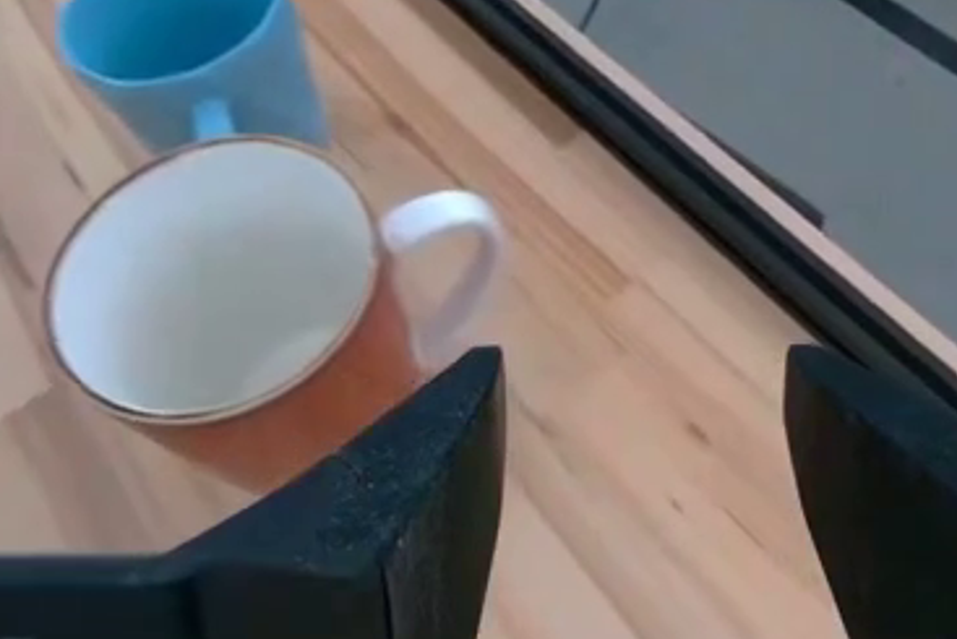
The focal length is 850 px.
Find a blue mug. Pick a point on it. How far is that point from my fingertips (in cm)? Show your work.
Where the fingertips would meet: pixel (665, 375), depth ≈ 10.9 cm
Blue mug: pixel (178, 16), depth ≈ 37.6 cm
Ahead = object depth − fingertip depth = 37.6 − 10.9 = 26.7 cm
Right of the fingertips ≈ -19.1 cm
Down from the fingertips ≈ -11.4 cm
Straight-line distance = √(ahead² + right² + down²) = √(26.7² + (-19.1)² + (-11.4)²) = 34.8 cm
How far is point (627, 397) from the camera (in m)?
0.340
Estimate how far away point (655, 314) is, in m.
0.360
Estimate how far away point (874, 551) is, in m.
0.082
